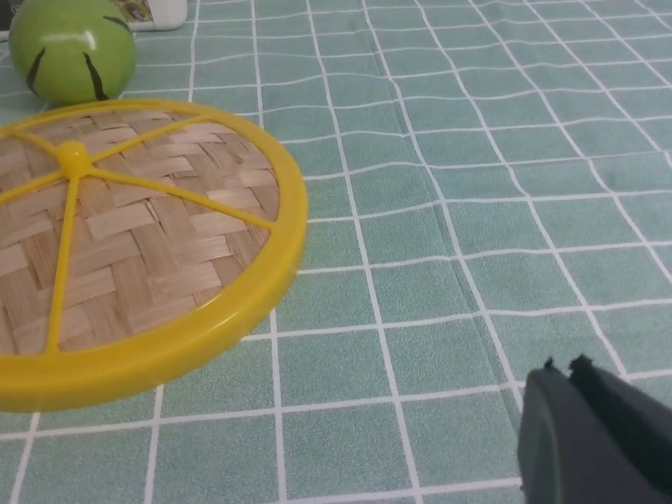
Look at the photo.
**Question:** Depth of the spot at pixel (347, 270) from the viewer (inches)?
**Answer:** around 11.1 inches

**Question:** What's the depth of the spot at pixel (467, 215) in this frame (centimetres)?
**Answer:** around 31.0 centimetres

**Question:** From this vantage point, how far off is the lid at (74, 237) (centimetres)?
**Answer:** around 27.1 centimetres

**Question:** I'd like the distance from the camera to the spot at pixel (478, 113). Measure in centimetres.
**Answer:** around 38.2 centimetres

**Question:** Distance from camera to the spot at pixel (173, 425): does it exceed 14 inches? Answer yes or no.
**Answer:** no

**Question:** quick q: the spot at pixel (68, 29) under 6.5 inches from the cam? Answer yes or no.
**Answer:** no

